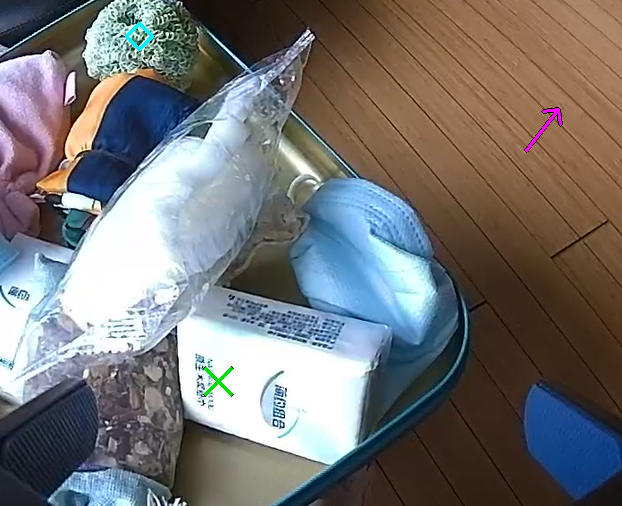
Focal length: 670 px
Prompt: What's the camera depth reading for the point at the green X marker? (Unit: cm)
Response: Approx. 23 cm

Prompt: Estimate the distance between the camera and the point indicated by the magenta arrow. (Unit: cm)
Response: Approx. 79 cm

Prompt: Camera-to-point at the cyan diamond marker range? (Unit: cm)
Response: Approx. 30 cm

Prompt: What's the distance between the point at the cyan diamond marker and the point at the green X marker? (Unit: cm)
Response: Approx. 17 cm

